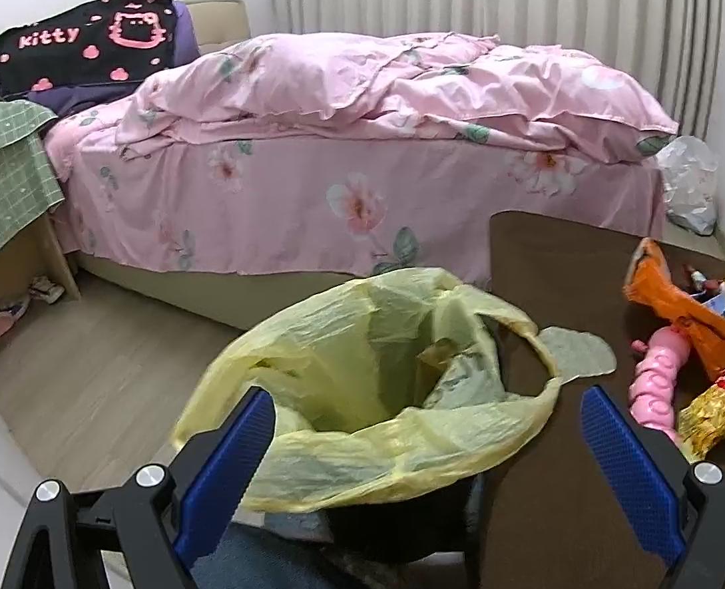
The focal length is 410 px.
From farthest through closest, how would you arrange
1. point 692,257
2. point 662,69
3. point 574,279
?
point 662,69 > point 692,257 > point 574,279

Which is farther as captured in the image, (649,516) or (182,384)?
(182,384)

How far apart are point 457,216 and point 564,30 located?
1.88 metres

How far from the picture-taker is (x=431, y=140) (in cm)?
56.9

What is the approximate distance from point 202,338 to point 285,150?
0.65 m

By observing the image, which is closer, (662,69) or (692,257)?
(692,257)

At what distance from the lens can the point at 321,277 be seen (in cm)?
81.4

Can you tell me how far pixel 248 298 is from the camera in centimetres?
96.4

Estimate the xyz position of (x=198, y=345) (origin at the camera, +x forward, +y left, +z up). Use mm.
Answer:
(1093, 470, -143)

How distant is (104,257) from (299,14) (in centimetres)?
201.6

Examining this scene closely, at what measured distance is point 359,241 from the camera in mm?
724

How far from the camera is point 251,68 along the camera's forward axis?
2.070 feet

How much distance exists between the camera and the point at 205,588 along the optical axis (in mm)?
204

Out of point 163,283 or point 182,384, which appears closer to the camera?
point 182,384

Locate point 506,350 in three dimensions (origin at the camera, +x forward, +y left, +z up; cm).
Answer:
(29.8, -10.9, -4.3)

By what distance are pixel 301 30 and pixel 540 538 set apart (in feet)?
9.36

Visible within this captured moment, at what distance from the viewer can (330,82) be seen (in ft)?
1.79

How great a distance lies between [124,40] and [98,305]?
1170 mm

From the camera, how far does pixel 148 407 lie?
0.93 m

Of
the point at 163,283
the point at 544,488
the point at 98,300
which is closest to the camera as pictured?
the point at 544,488

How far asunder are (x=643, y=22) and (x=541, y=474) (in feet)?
7.80

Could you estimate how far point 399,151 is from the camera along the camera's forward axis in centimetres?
59.8

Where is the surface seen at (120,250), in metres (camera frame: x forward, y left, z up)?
(1.140, 0.782, 0.131)
